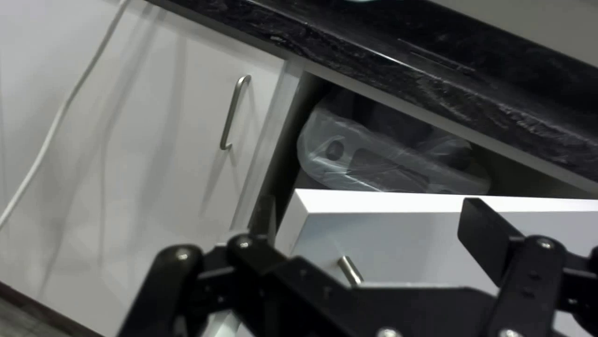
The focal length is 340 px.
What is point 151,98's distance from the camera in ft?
1.641

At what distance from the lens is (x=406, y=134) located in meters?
0.494

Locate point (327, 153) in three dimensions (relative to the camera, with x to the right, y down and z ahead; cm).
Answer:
(3.8, -2.4, 50.2)

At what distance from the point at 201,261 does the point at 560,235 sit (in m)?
0.272

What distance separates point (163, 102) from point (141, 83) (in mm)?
42

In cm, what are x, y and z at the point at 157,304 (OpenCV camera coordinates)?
(-3.6, 3.4, 8.7)

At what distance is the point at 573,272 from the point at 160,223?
58.8 centimetres

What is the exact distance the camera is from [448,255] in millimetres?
225

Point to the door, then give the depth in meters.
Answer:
(397, 243), 0.202 meters

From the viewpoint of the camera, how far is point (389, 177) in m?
0.503

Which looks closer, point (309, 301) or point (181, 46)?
point (309, 301)

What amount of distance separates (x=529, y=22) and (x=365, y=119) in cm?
67.6

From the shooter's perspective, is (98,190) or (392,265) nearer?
(392,265)

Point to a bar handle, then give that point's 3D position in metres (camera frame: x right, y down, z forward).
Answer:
(231, 114), at (-0.093, -0.073, 0.454)

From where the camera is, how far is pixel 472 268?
240 mm

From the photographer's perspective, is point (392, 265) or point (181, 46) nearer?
point (392, 265)

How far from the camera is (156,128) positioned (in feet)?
1.696

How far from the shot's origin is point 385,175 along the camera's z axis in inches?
19.79

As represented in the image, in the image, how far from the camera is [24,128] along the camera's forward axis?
595 mm
